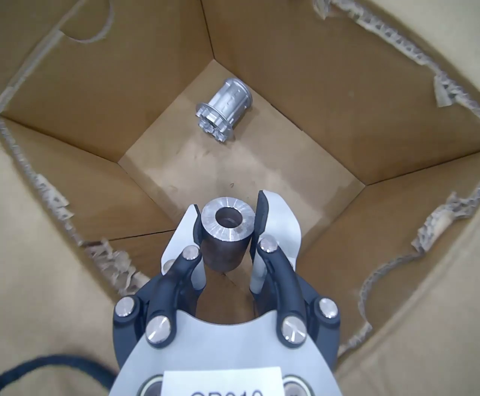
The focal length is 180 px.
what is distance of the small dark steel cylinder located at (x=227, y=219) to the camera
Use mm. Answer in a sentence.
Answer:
The camera is 123 mm from the small dark steel cylinder located at (x=227, y=219).
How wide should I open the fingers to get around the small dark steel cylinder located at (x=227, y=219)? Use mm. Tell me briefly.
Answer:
Around 28 mm, I'd say.
